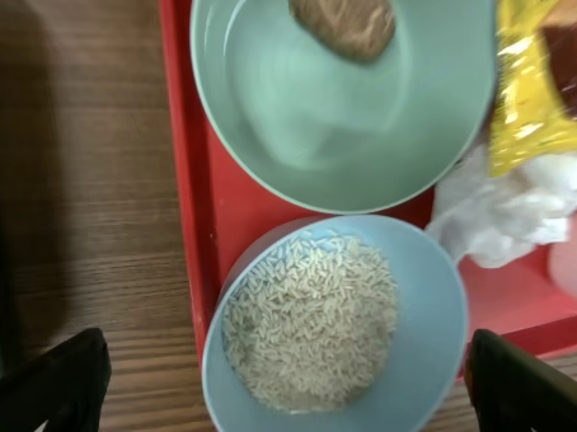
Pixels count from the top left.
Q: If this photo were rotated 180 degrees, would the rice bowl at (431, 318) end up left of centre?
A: Yes
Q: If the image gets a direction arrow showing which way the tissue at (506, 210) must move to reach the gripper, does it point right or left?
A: Left
